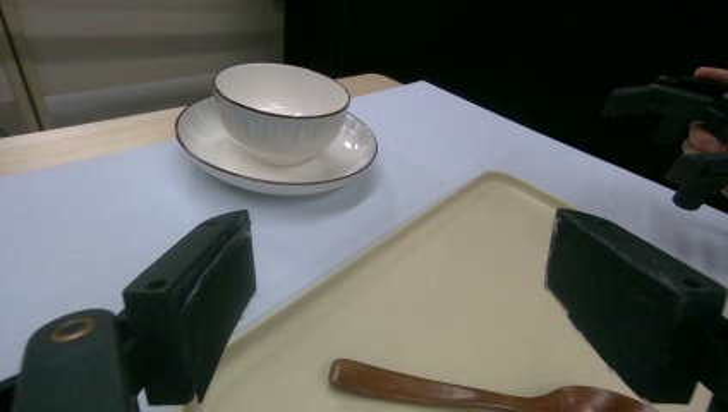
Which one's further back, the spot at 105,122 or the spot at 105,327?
The spot at 105,122.
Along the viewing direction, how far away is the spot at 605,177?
0.502 metres.
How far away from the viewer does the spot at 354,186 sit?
0.355 metres.
